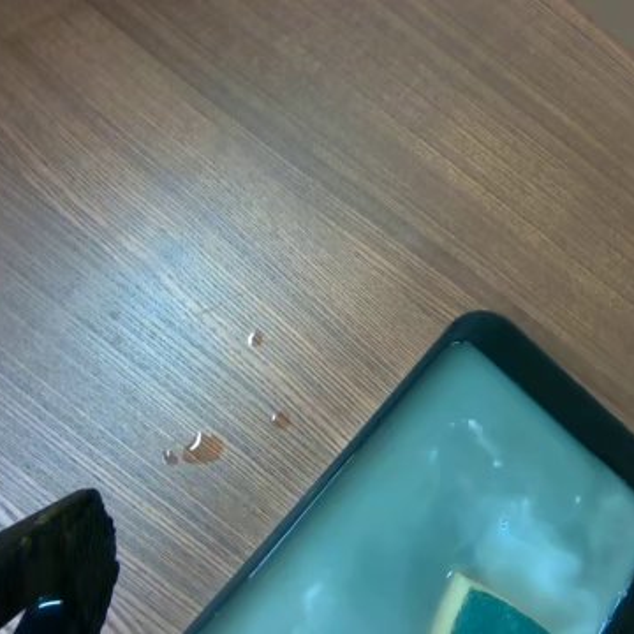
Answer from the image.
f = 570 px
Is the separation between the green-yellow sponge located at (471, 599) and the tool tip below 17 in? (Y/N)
Y

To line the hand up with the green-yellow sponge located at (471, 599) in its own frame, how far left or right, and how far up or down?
right by 1.4 in / down by 6.9 in

